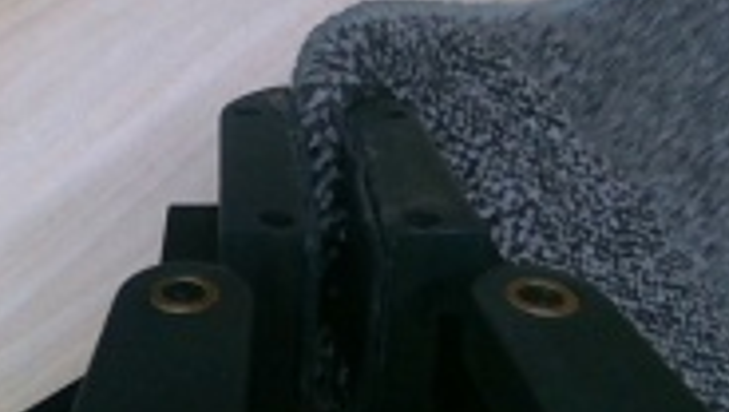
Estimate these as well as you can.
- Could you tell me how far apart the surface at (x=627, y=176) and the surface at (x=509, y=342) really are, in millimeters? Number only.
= 158
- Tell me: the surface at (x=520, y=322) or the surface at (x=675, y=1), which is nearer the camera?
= surface at (x=520, y=322)
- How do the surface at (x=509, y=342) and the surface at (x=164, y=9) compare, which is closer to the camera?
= surface at (x=509, y=342)
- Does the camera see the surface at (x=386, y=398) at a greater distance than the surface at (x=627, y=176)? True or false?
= False
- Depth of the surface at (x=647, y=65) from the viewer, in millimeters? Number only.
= 225
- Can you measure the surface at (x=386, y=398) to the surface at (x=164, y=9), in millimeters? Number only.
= 178
